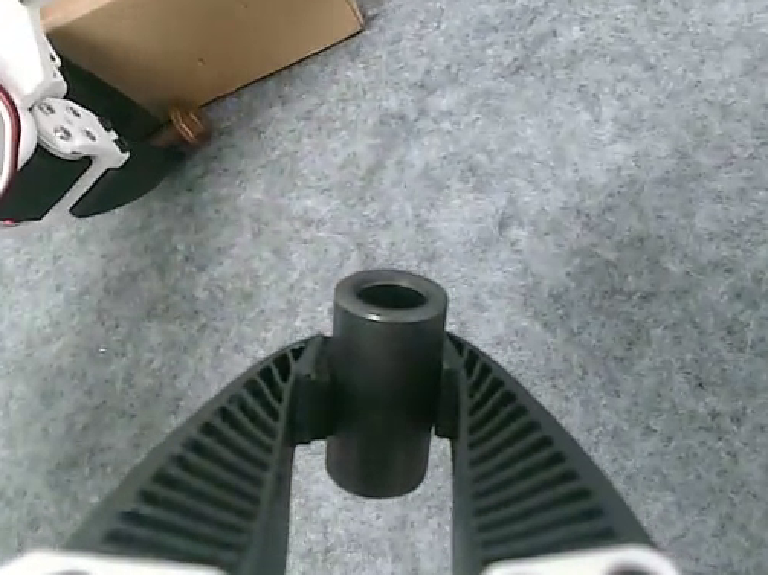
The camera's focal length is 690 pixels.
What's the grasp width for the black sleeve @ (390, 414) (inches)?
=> 0.7 inches
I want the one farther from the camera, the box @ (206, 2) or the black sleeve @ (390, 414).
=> the box
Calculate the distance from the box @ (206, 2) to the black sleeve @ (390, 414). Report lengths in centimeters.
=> 20.6 centimeters
